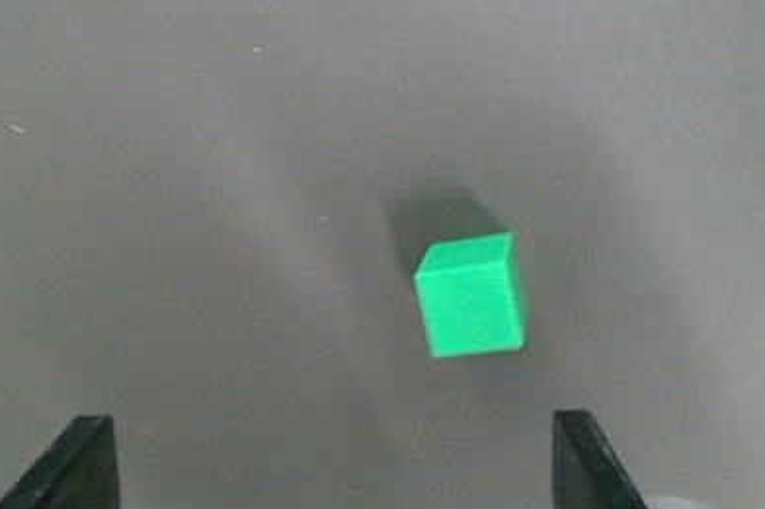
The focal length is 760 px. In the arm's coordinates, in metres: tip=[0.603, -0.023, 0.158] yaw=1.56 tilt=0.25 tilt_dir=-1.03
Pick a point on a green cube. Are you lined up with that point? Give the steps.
Green cube: at (471, 297)
Where the gripper would land: (429, 270)
Offset right in the image ≈ 0.016 m
Offset up in the image ≈ -0.009 m
Image right, in the arm's axes = (cos(yaw), sin(yaw)) = (cos(1.56), sin(1.56)) = (0.011, 1.000)
Image up, in the arm's axes = (-sin(yaw), cos(yaw)) = (-1.000, 0.011)
Move = offset right × image right + offset up × image up = 0.016 × (0.011, 1.000) + (-0.009) × (-1.000, 0.011) = (0.009, 0.016) m
New position = tip + move = (0.603, -0.023) + (0.009, 0.016) = (0.612, -0.007) m
Length of the move = √(0.009² + 0.016²) = 0.018 m
Lined up (within 0.02 m)? 0.018 < 0.02, so yes
